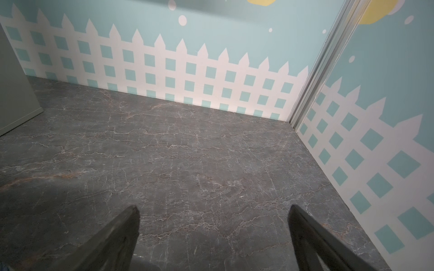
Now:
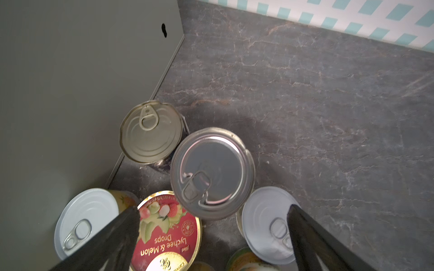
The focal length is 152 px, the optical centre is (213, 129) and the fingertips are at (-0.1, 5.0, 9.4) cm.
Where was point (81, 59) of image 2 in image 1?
out of view
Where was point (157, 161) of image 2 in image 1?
out of view
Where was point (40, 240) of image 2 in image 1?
out of view
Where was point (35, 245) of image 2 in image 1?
out of view
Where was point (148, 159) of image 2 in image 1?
out of view
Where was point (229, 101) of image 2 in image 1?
[79, 173]
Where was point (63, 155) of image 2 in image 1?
out of view
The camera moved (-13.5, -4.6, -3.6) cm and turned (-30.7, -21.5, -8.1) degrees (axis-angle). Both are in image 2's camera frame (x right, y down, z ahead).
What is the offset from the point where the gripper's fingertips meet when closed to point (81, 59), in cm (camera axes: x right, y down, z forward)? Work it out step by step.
Same point in image 1: out of view, so can't triangulate
Depth by eye ≈ 16.6 cm
Right of the camera ≈ -14.5 cm
Down from the camera ≈ -7.1 cm
Offset = (right, down, depth) − fingertips = (-14.5, -7.1, 16.6) − (-0.1, 5.0, 9.4) = (-14.4, -12.1, 7.2) cm
Would the fingertips close on that exact spot? no
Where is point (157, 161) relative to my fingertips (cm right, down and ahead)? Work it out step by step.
Same point in image 1: out of view, so can't triangulate
Depth by eye ≈ 16.8 cm
Right of the camera ≈ -6.1 cm
Down from the camera ≈ 3.3 cm
Offset = (right, down, depth) − fingertips = (-6.1, 3.3, 16.8) − (-0.1, 5.0, 9.4) = (-6.0, -1.7, 7.4) cm
Would the fingertips close on that exact spot? no
